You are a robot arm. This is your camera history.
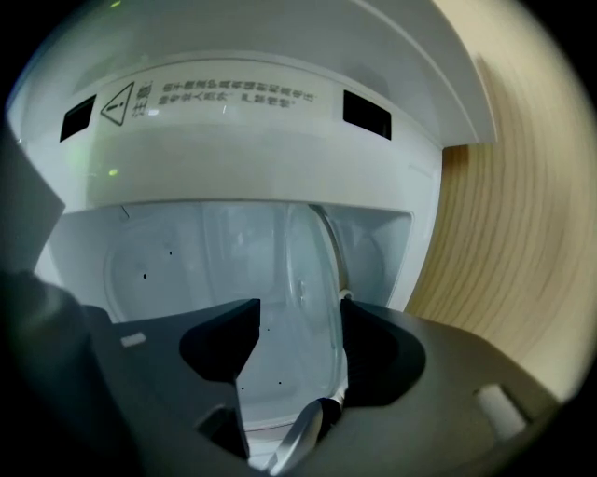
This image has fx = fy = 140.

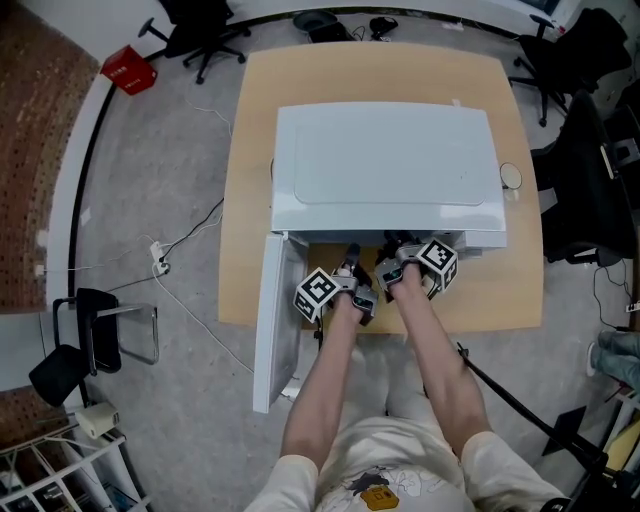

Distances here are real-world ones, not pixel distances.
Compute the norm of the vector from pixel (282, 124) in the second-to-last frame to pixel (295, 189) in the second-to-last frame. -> That's roughly 1.8 cm.
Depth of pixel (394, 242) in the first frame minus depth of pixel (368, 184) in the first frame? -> About 3.6 cm further away.
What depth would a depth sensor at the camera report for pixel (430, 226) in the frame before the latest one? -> It's roughly 6.2 cm from the lens.
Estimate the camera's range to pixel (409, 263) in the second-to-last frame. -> 6.3 cm.
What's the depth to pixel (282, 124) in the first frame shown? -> About 3.0 cm.
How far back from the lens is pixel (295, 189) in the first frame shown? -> I'd estimate 3.6 cm.
